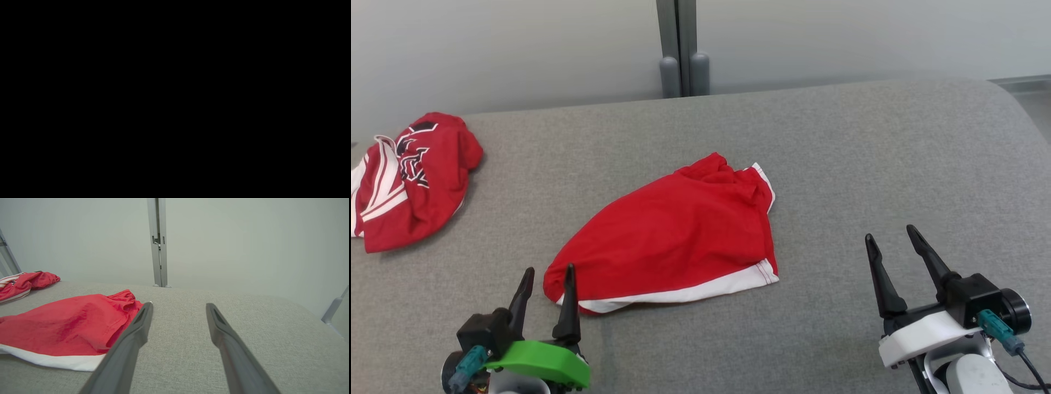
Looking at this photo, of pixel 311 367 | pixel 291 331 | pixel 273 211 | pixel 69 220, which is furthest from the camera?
pixel 69 220

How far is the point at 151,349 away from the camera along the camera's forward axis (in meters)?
0.234

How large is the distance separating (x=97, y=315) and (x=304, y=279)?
35.05 inches

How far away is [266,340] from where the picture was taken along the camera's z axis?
255 mm

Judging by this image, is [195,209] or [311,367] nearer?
[311,367]

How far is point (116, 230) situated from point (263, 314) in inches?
28.20

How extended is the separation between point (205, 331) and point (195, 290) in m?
0.193

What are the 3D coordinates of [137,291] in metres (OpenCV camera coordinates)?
(-0.117, -0.012, 0.432)

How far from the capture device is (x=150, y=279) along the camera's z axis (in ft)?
2.542

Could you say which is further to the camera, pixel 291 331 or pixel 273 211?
pixel 273 211

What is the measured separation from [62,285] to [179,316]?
1.521 ft

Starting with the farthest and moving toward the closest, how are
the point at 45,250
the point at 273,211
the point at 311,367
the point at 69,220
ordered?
the point at 45,250 > the point at 69,220 > the point at 273,211 > the point at 311,367

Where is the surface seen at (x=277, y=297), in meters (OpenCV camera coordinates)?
(0.329, 0.008, 0.425)

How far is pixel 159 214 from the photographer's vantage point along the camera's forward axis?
616 mm

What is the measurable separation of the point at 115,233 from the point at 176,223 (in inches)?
12.48

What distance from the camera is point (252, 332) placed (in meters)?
0.274

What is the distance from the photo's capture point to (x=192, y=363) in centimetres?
21.3

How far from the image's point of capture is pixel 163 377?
0.196 meters

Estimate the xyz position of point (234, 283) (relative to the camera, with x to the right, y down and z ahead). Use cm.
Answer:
(31.6, -5.8, 71.3)

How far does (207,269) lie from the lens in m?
0.698

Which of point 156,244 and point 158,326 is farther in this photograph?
point 156,244

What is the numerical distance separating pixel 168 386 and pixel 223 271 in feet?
2.030

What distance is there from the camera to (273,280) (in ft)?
2.214
